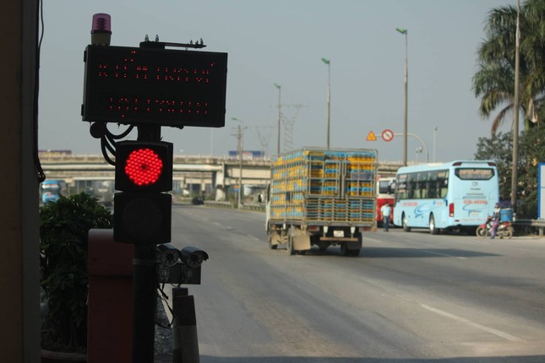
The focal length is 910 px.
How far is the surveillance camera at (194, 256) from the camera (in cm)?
658.2
